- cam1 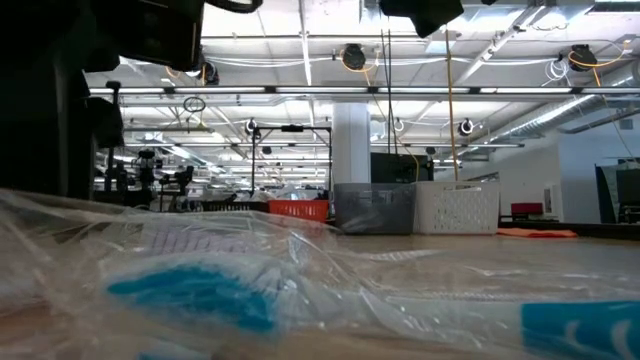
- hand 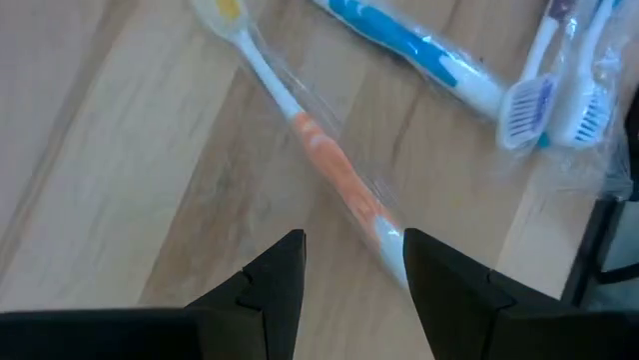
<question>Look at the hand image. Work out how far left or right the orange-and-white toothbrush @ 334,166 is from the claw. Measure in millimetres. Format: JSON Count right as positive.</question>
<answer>{"right_mm": -5}</answer>
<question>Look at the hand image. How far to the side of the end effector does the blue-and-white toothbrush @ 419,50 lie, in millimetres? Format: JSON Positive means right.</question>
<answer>{"right_mm": 30}</answer>
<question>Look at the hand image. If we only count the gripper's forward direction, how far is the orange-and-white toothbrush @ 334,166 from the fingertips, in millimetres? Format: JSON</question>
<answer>{"value_mm": 32}</answer>
